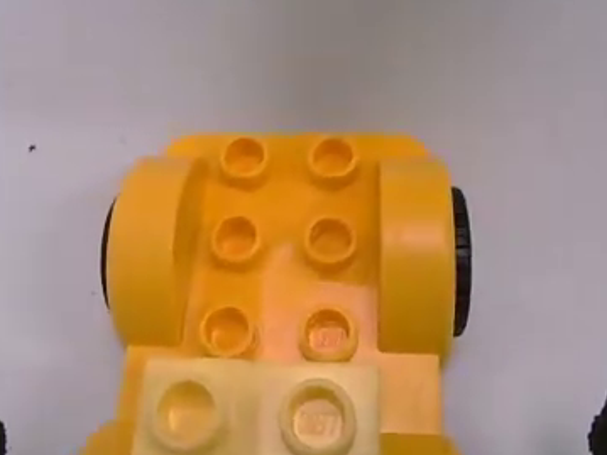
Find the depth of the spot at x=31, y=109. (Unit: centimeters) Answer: 15.7 centimeters
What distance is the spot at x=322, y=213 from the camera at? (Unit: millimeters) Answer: 116 millimeters
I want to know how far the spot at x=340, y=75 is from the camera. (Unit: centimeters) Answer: 15.5 centimeters
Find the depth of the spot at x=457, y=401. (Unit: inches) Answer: 4.8 inches
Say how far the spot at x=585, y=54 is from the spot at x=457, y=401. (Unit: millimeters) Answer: 86 millimeters
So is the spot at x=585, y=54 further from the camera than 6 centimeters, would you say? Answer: yep
